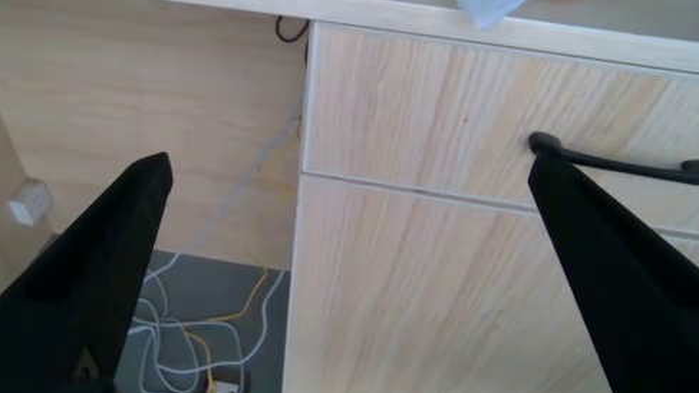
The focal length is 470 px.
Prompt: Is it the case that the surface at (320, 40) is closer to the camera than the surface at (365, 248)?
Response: yep

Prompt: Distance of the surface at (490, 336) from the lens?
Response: 20.1 inches

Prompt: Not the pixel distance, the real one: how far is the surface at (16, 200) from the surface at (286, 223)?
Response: 26.0 inches

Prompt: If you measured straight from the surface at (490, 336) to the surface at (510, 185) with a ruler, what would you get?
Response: 8.5 inches

